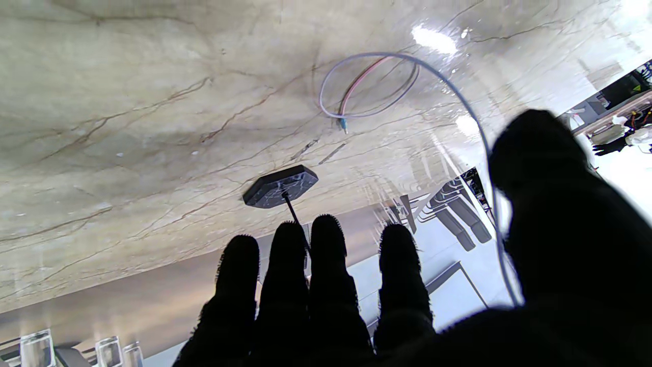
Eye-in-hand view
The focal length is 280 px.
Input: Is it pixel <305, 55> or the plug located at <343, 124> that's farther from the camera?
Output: plug located at <343, 124>
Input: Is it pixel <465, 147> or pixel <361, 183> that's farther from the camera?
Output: pixel <465, 147>
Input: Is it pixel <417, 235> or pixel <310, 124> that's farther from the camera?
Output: pixel <417, 235>
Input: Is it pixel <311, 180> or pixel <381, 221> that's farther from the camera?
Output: pixel <381, 221>
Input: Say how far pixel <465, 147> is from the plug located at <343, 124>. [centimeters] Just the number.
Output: 44.1
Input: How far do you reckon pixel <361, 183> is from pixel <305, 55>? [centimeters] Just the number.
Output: 36.8
